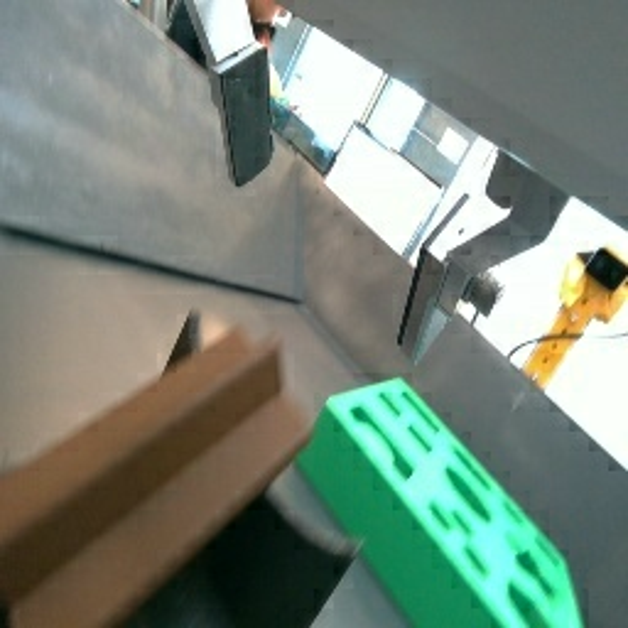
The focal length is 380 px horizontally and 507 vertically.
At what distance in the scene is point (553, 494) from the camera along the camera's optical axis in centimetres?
48.0

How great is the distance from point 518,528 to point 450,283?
0.36 metres

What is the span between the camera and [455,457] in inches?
16.38

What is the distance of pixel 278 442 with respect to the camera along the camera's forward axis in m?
0.14

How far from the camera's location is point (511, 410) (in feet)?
1.69

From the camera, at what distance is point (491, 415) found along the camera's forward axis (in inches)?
20.55

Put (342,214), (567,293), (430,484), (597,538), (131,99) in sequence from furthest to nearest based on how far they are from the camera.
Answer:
(342,214) → (567,293) → (597,538) → (131,99) → (430,484)

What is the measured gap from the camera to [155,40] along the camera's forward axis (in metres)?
0.42

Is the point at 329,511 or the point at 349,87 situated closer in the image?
the point at 329,511

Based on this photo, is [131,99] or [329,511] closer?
[329,511]

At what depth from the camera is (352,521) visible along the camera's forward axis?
290 mm

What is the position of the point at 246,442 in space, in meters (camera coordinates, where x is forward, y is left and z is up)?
(0.143, 0.023, -0.036)

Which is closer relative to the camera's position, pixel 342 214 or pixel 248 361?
pixel 248 361

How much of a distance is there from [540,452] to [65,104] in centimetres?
60.2

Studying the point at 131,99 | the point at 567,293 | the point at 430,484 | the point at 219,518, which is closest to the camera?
the point at 219,518

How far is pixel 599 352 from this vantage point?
243.3 cm

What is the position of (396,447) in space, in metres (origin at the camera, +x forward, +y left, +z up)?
(0.334, -0.078, -0.088)

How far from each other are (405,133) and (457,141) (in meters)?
0.59

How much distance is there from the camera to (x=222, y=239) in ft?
1.59

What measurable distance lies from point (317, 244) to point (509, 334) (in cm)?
221.2

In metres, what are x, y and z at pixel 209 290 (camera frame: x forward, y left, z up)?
(0.447, 0.113, 0.020)

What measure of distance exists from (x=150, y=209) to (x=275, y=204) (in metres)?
0.25

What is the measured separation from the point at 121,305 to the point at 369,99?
4.29 meters
